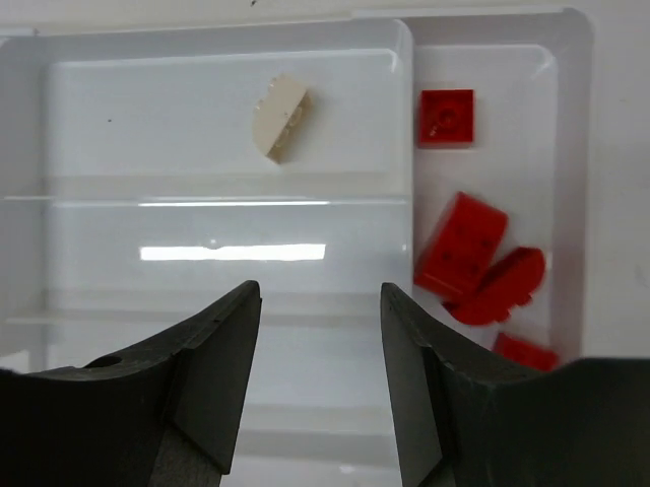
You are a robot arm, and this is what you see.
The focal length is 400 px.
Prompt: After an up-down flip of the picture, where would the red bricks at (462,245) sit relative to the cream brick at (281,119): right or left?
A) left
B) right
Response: B) right

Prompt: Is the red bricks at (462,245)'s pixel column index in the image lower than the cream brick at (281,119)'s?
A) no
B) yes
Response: A) no

